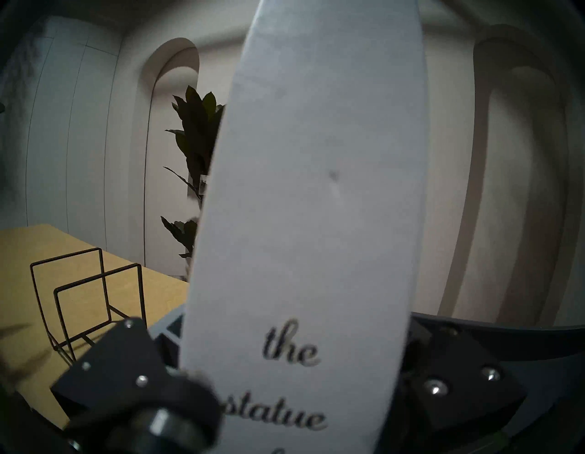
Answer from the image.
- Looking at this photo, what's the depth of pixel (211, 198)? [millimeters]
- 57mm.
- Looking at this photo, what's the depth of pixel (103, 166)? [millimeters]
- 2021mm.
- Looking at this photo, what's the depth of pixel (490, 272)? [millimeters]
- 1161mm.
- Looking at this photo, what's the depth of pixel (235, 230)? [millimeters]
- 56mm.
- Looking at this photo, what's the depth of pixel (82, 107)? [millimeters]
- 1662mm.
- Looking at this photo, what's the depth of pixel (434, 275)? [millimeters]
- 1117mm.
